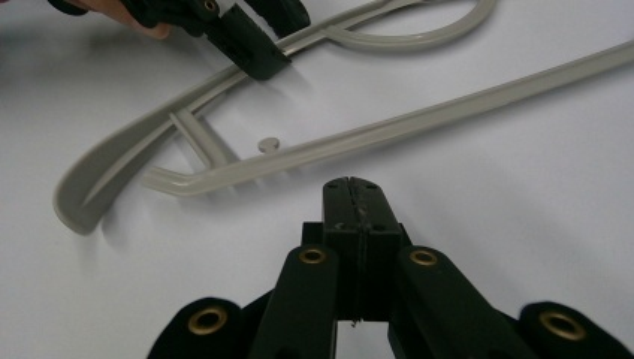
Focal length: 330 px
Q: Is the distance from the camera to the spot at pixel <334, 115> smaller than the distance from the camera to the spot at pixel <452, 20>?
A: yes
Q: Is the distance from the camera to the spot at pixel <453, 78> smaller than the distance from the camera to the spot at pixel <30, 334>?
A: no
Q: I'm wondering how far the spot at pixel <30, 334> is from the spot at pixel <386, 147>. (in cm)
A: 18.3
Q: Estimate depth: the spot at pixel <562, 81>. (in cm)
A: 17.7
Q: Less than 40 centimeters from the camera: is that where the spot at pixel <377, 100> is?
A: yes
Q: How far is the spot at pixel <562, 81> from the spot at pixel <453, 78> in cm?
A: 5.7
